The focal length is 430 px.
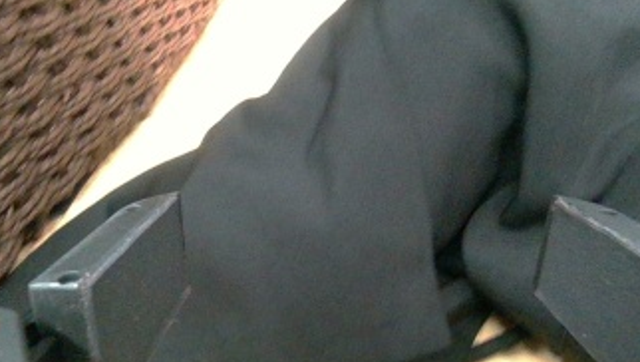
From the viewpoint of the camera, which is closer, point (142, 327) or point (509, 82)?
point (142, 327)

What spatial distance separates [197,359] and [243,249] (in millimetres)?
40

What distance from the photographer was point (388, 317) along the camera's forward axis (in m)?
0.130

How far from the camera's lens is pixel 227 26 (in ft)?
1.208

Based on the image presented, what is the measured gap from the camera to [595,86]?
0.464 feet

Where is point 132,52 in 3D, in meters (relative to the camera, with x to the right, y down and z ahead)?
(-0.107, -0.073, 0.248)

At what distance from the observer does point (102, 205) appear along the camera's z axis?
0.199m

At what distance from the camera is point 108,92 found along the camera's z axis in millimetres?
228

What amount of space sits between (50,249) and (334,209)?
129 mm

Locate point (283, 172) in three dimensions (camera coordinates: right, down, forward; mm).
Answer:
(-13, -3, 151)

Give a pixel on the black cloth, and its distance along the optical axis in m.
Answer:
(344, 229), 0.137 m

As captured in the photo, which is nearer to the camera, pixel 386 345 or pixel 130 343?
pixel 130 343

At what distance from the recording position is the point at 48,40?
0.185m

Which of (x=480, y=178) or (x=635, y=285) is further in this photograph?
(x=480, y=178)

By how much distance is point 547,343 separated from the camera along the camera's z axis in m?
0.156

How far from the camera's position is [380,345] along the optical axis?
0.421 ft

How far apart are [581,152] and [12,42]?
0.210 m
